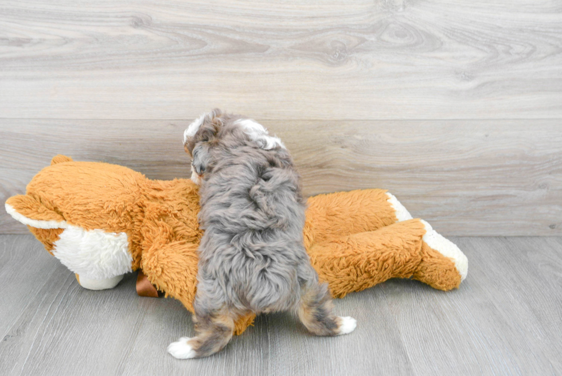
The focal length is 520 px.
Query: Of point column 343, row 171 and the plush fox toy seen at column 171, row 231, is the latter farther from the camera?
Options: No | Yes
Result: No
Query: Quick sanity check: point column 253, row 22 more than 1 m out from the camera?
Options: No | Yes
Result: No
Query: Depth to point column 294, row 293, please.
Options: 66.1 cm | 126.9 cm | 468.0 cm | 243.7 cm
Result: 66.1 cm
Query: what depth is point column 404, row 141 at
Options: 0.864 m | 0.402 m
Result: 0.864 m
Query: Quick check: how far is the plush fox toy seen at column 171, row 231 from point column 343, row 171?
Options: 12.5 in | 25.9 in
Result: 12.5 in
